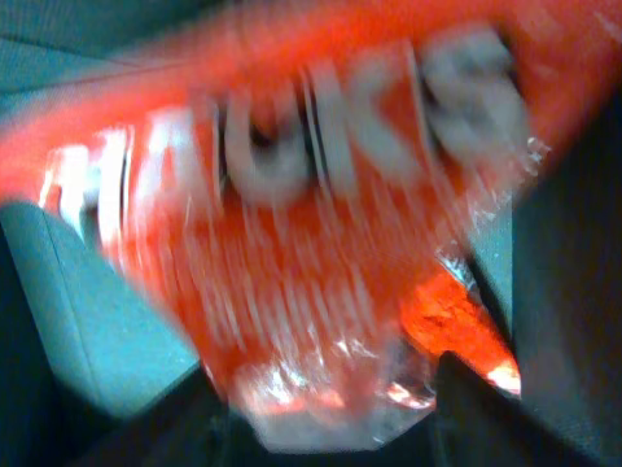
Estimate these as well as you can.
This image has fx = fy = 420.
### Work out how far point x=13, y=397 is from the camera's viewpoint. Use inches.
~6.6 inches

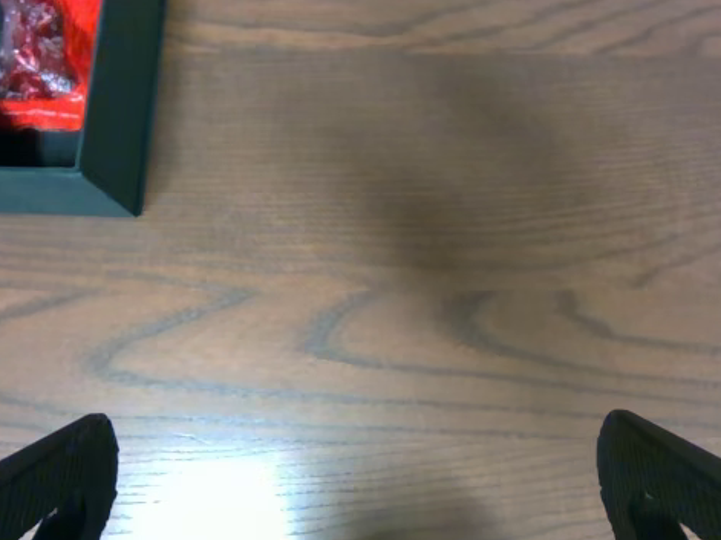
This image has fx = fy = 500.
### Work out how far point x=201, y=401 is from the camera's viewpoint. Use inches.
~12.3 inches

